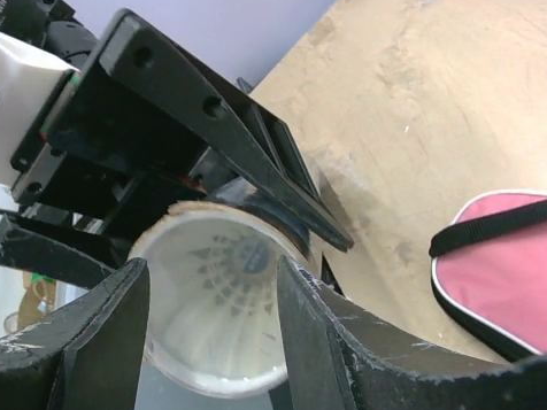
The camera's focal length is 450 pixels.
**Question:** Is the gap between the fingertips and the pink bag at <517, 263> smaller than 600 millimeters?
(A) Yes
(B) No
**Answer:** (A) Yes

